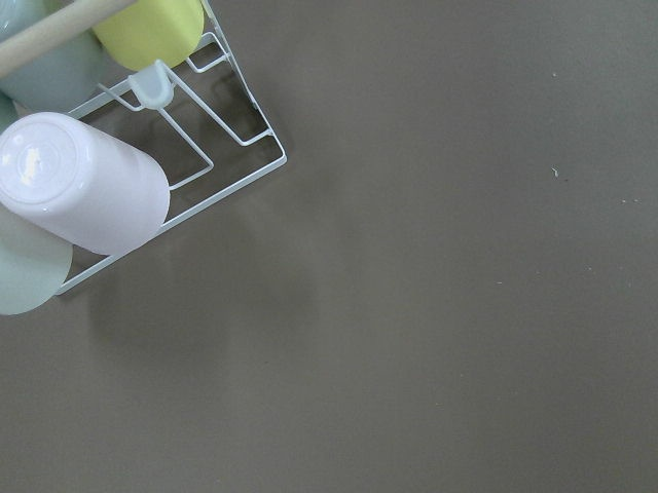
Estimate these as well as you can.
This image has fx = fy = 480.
what is distance of the point at (267,146) to the camera

40.4 centimeters

Give me the range from the camera to the point at (66,449).

37.7 centimeters

From the viewpoint of this shot, is the point at (578,103) under 80 centimeters away?

Yes

In this picture, how far from the camera is the point at (458,160)?

40.0 centimeters

Checking: how far is the point at (239,90) from my camera right now?

41.1 centimeters

Give me the range from the camera to the point at (279,359).

38.3 centimeters

